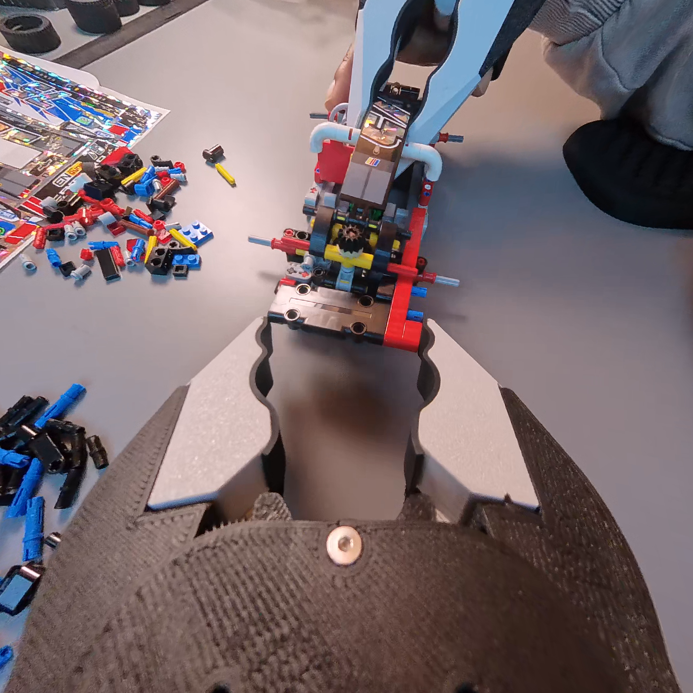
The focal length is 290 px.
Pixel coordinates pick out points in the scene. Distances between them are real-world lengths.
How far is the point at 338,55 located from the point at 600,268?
1.152ft

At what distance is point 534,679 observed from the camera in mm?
38

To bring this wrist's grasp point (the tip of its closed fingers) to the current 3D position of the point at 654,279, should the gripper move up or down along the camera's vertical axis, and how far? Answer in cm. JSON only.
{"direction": "up", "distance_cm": 3.6}

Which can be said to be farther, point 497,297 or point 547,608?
point 497,297

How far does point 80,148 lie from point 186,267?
0.499ft

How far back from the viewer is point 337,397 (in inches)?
6.42

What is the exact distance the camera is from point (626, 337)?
0.20 metres

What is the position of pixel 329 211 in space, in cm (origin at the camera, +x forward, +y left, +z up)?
(13.7, 0.8, 6.4)

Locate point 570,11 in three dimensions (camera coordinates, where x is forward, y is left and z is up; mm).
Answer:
(204, -157, 234)

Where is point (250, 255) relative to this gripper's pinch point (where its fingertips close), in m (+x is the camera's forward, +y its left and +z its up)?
(0.047, 0.066, 0.048)

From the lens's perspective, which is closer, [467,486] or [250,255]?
[467,486]

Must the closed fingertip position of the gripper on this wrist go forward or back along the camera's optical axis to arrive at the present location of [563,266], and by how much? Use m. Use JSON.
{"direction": "forward", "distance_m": 0.066}

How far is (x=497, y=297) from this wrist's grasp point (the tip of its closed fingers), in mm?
117

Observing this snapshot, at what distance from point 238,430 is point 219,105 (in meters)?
0.32

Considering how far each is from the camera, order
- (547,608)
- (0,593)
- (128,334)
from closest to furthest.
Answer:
(547,608) → (0,593) → (128,334)

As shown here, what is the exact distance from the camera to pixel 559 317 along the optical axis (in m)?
0.20

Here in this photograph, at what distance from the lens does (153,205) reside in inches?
8.04

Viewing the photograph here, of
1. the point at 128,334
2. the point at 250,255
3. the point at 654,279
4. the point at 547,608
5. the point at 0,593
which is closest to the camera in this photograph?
the point at 547,608

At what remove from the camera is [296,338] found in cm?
17.6

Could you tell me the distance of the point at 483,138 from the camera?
28.1 cm

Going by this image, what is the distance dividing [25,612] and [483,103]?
0.49m

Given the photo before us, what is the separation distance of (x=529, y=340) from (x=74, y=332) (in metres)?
0.28

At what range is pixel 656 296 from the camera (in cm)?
21.4

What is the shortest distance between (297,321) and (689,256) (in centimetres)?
32.1

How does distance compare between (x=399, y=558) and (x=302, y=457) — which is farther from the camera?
(x=302, y=457)

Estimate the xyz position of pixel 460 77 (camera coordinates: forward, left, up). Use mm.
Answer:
(155, -61, 144)

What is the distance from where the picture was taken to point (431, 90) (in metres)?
0.16
